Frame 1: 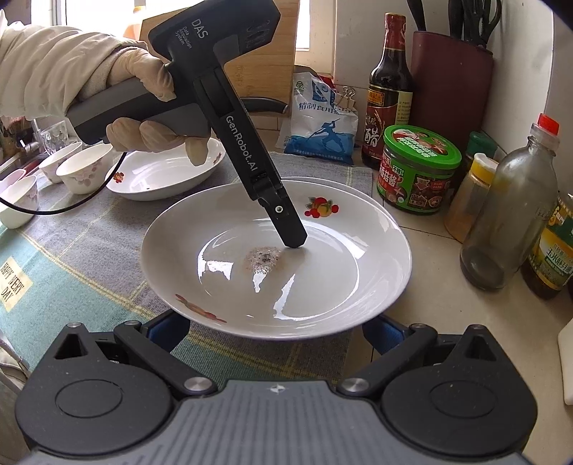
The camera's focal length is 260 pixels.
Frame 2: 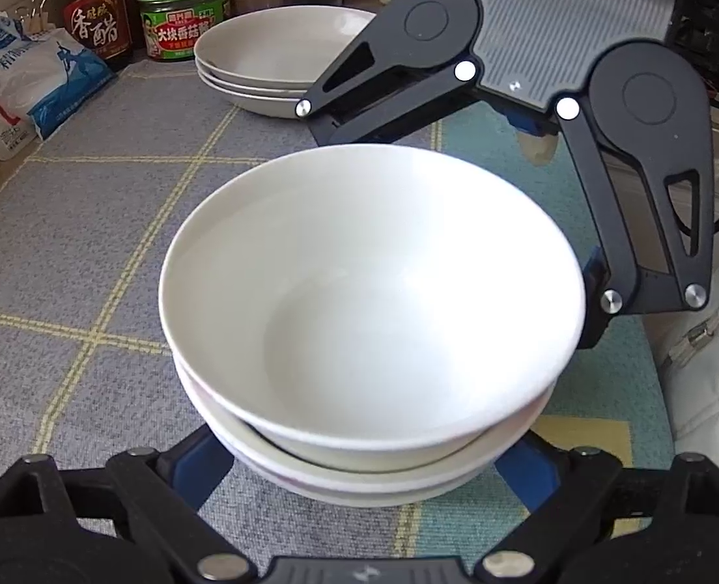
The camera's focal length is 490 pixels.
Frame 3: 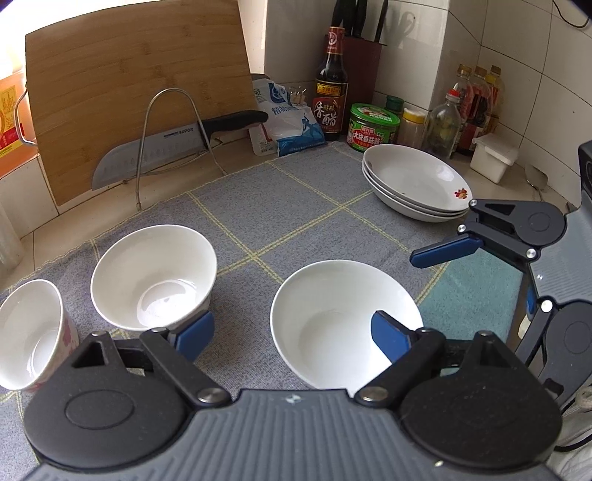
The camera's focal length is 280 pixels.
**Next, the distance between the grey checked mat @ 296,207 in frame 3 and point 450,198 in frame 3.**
I get 10.1 in.

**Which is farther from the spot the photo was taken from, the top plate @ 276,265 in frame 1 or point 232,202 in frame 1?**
Point 232,202 in frame 1, I'd say.

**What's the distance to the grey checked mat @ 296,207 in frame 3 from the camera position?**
The grey checked mat @ 296,207 in frame 3 sits about 14.5 in away.

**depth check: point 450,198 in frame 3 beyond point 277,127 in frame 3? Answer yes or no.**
no

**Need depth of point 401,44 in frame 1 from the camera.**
10.2 in.

